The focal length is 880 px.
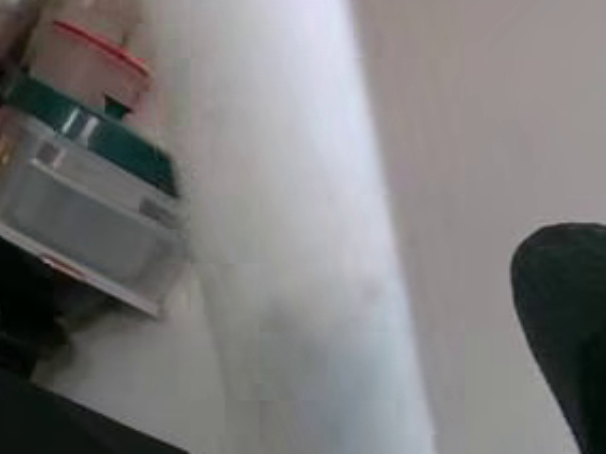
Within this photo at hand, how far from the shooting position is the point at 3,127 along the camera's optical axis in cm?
115.0

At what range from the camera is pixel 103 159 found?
1115 mm

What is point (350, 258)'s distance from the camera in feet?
0.337

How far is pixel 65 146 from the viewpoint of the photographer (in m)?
1.091

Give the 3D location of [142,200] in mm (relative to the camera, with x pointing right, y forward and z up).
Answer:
(-212, 1148, 35)

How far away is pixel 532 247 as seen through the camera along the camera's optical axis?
10.2 cm

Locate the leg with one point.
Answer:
(255,185)

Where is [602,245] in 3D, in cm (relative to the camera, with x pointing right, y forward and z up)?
(3.1, 9.5, -0.2)

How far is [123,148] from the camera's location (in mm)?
1136

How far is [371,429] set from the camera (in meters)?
0.094

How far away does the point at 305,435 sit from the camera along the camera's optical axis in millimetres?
95
